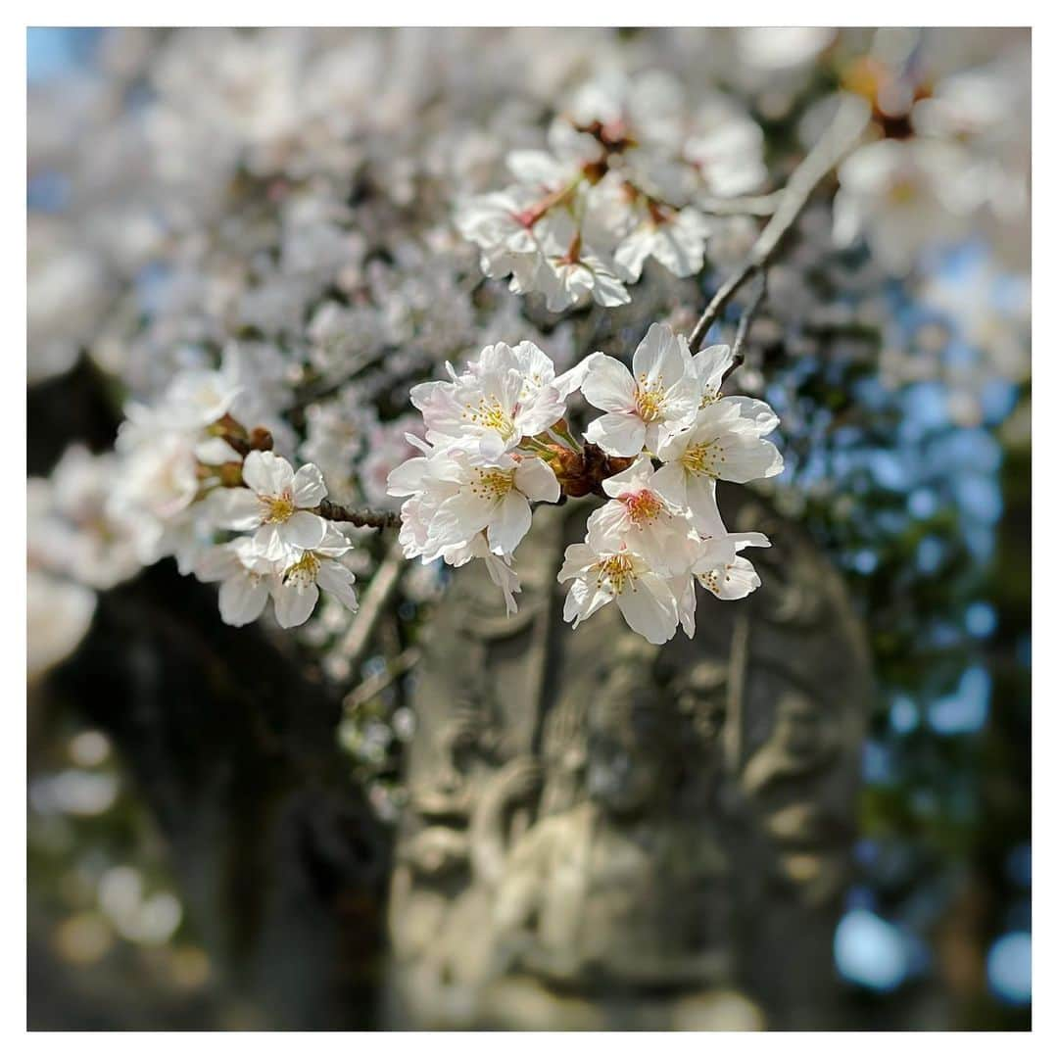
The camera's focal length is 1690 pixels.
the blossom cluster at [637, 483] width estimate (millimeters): 95
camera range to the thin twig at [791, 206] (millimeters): 495
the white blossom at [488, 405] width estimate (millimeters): 36
